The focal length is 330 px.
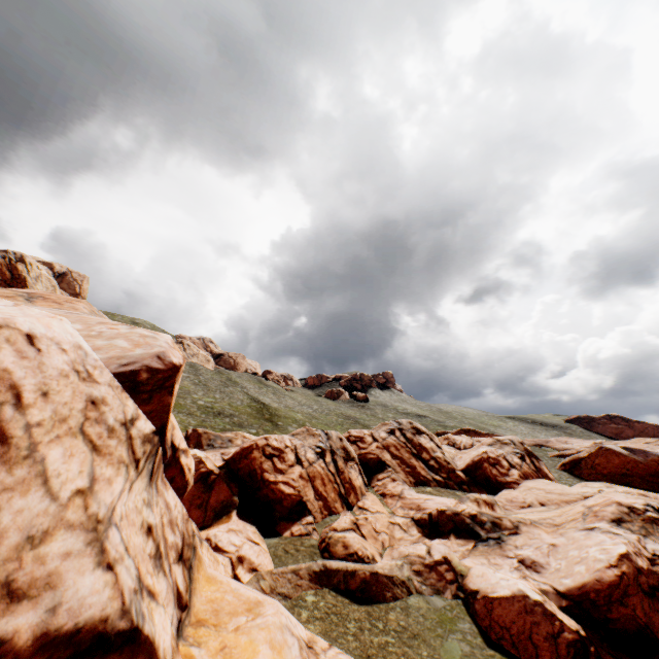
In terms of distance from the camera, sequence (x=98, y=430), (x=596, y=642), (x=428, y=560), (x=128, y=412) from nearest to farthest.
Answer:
(x=98, y=430) < (x=128, y=412) < (x=596, y=642) < (x=428, y=560)

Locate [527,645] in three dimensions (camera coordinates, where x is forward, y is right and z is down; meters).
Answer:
(17.22, 10.36, 16.49)

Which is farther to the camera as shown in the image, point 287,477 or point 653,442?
point 653,442

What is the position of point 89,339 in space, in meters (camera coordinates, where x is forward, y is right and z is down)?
(12.62, -9.21, 0.37)

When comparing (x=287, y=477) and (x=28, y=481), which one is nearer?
(x=28, y=481)

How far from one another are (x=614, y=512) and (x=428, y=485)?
19094 mm

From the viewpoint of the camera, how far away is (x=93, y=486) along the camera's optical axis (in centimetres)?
664

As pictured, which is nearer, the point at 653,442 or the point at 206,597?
the point at 206,597

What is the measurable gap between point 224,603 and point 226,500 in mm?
17616

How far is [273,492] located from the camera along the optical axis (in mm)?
28031

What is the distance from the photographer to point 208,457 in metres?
30.1

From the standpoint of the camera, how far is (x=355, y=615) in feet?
61.7

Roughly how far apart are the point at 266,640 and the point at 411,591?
51.4ft

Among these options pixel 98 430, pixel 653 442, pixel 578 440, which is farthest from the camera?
pixel 578 440

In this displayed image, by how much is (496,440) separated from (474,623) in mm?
34420

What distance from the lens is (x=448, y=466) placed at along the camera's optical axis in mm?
42688

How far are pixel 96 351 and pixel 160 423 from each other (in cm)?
366

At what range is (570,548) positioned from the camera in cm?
2244

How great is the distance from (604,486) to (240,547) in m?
43.1

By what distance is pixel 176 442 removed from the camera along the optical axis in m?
14.9

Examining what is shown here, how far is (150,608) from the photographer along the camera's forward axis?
6.90 meters

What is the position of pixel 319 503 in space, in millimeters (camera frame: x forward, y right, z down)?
(29734, -883, 15657)

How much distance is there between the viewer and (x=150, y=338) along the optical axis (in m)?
13.9
